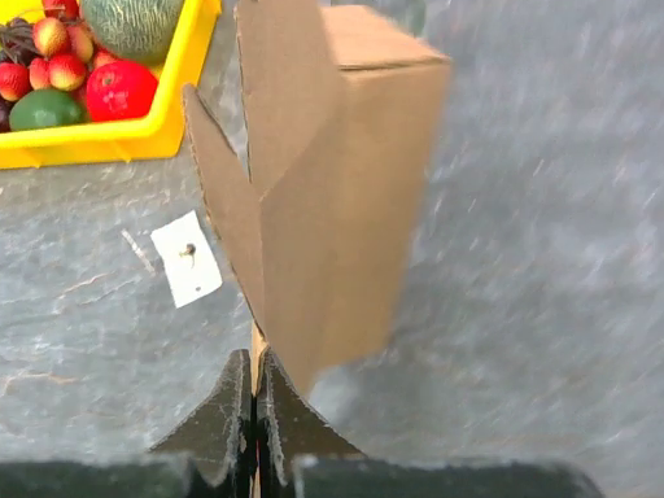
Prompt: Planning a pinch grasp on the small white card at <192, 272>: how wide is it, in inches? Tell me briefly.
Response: Measured across, the small white card at <192, 272> comes to 1.8in.

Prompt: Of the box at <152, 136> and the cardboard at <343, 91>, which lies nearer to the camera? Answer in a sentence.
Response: Of the box at <152, 136> and the cardboard at <343, 91>, the one in front from the camera's view is the cardboard.

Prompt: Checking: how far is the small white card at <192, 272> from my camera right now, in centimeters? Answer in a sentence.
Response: The distance from the camera to the small white card at <192, 272> is 44.6cm.

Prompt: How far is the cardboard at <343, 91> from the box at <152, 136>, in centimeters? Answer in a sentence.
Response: The box at <152, 136> lies at a distance from the cardboard at <343, 91> of about 32.1cm.

